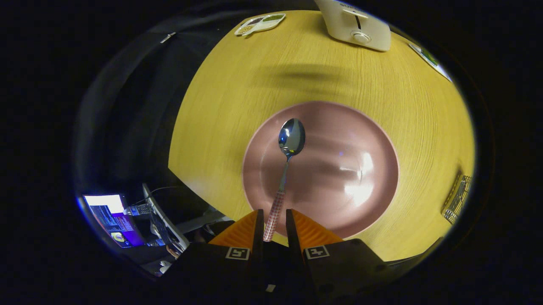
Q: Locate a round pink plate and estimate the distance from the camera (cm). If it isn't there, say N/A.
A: 373,140, 14 cm
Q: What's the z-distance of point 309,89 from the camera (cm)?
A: 19 cm.
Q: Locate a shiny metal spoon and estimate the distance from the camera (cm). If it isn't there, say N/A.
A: 291,138, 19 cm
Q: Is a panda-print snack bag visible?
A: No.
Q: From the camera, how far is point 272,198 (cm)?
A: 21 cm.
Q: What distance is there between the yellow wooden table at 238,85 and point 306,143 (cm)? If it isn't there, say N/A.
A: 20 cm.
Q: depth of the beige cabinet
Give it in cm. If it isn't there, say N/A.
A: N/A
